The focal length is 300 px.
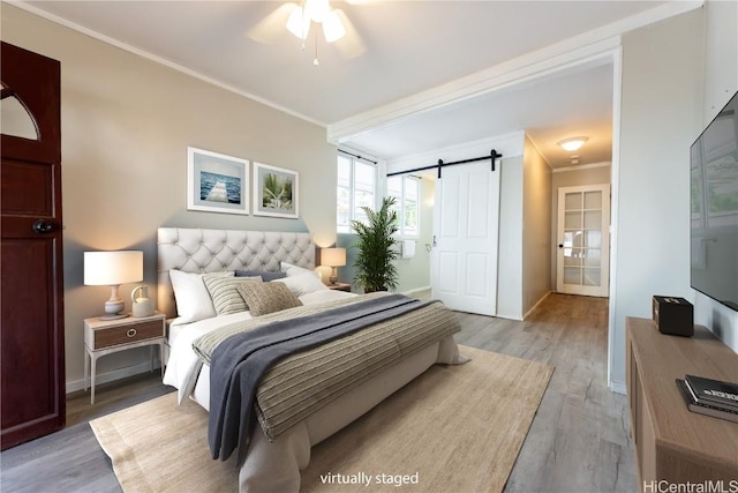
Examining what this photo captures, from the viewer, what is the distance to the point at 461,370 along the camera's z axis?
2602mm

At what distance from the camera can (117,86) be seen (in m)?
2.42

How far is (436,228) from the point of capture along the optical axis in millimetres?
5113

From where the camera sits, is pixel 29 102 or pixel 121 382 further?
pixel 121 382

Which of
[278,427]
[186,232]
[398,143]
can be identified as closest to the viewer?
[278,427]

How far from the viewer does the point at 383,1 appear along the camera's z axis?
1985 mm

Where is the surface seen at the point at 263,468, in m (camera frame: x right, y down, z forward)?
(-0.45, 0.94, 1.28)

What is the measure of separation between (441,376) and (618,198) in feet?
6.29

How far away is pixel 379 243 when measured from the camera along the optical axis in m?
4.39

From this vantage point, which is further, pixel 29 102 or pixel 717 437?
pixel 29 102

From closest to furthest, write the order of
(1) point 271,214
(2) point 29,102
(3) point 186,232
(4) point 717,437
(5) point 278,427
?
(4) point 717,437 → (5) point 278,427 → (2) point 29,102 → (3) point 186,232 → (1) point 271,214

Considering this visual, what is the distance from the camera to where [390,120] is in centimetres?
352

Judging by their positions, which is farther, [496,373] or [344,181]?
[344,181]

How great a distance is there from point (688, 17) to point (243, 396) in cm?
348

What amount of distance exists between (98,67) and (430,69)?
8.89 ft

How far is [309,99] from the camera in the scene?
341cm

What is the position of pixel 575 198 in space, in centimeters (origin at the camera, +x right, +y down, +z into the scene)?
(424, -99, 618)

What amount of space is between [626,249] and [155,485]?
10.3 feet

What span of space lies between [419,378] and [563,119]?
3.56m

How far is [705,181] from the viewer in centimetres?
149

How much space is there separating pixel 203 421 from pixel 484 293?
154 inches

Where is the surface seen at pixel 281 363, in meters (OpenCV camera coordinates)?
(-0.41, 0.55, 1.41)

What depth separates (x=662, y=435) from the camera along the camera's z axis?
797 mm
